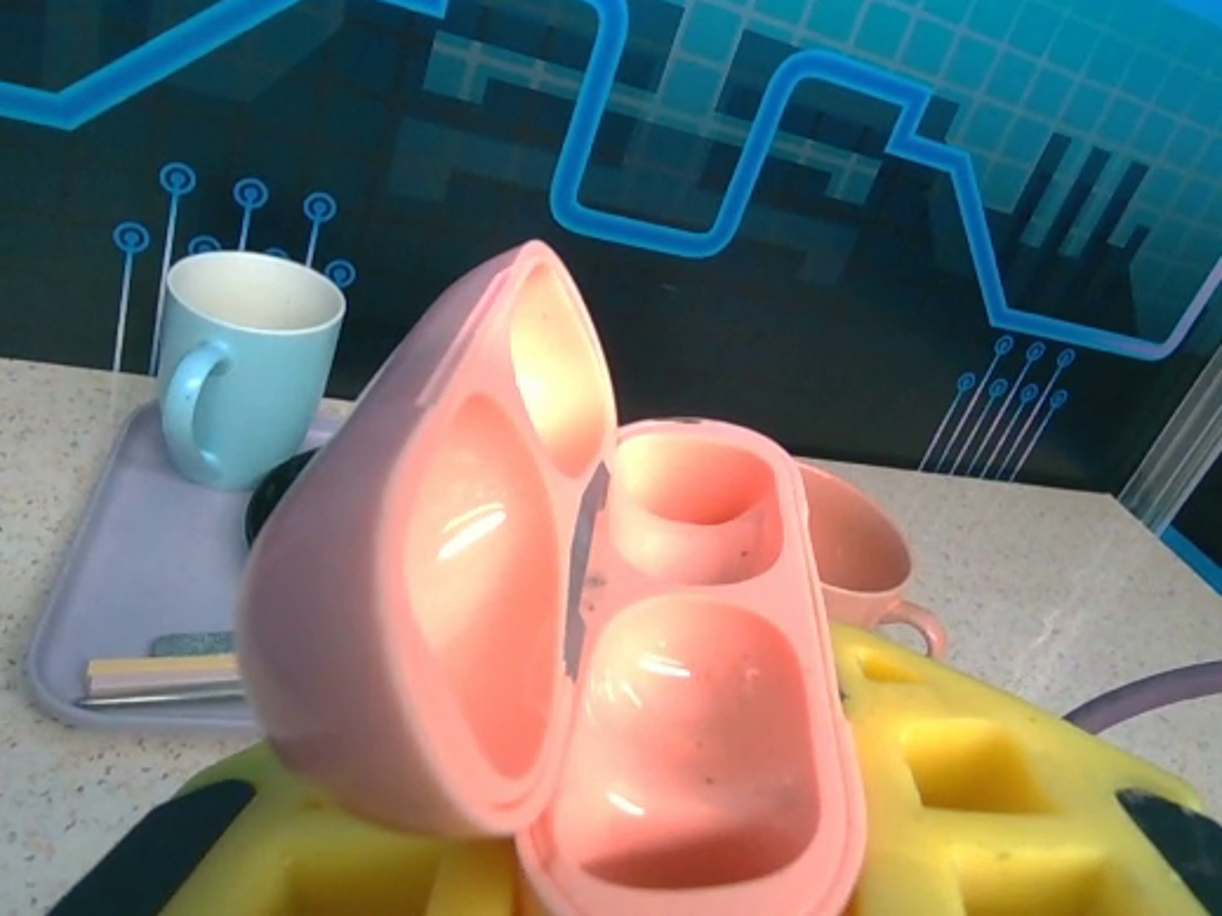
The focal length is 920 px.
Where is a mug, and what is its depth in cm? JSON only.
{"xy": [246, 363], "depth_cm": 42.7}
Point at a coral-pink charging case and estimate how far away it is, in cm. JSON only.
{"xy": [533, 620], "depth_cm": 6.4}
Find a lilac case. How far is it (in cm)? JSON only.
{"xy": [151, 568], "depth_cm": 40.8}
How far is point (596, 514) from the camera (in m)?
0.08
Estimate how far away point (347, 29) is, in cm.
48.6
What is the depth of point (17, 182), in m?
0.47
